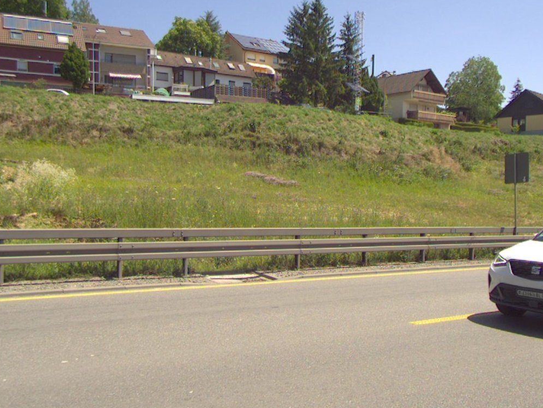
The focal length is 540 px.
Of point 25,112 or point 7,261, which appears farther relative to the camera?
point 25,112

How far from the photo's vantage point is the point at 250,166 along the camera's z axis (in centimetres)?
3767

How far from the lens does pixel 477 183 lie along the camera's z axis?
138 feet

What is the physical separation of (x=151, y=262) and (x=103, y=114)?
33.8m

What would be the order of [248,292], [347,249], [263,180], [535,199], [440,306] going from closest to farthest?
[440,306]
[248,292]
[347,249]
[263,180]
[535,199]

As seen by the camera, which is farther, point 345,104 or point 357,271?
point 345,104

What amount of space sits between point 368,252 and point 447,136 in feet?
163

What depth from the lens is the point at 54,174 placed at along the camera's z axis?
16.1 meters

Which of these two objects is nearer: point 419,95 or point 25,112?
point 25,112

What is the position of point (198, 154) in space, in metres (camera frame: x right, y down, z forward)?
(-5.28, -3.40, 38.15)

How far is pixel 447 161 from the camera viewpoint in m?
47.5

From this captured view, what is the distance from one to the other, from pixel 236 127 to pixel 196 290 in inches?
1396

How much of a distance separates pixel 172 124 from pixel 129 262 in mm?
34455

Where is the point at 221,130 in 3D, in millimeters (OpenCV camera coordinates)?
(-4004, -5701, 42887)

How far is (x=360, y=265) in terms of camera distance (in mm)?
12150

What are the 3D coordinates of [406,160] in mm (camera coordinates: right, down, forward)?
(10769, -3354, 43743)

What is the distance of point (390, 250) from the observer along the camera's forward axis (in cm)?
1394

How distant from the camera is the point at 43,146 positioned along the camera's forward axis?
35380 mm

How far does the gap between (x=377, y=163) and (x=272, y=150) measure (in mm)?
8157

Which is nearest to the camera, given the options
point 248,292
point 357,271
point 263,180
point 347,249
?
point 248,292

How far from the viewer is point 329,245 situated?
39.6 feet

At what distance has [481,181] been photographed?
141 feet

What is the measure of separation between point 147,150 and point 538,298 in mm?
32525
